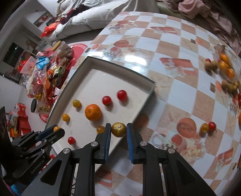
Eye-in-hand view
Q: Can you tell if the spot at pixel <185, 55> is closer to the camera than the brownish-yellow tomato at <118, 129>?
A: No
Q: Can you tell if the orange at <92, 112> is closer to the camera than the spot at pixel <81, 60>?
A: Yes
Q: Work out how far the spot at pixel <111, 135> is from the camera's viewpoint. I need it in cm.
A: 19.2cm
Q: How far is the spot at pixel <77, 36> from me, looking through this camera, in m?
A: 1.398m
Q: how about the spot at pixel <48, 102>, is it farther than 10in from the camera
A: Yes
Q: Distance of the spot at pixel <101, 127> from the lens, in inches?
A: 7.3in
